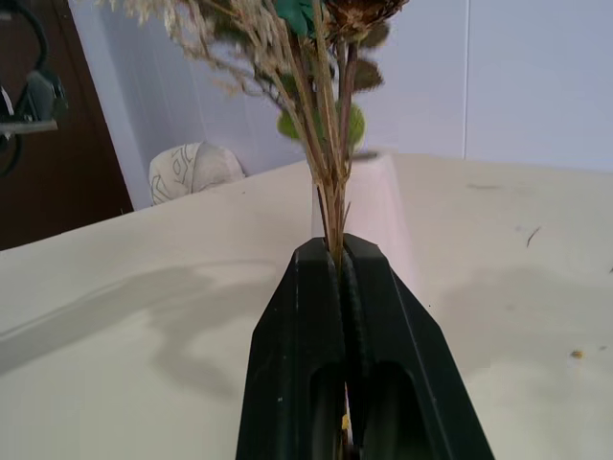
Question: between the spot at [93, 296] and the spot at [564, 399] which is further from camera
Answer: The spot at [93, 296].

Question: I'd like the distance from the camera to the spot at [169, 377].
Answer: 27.7 cm.

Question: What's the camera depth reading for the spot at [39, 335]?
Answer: 35.5 cm.

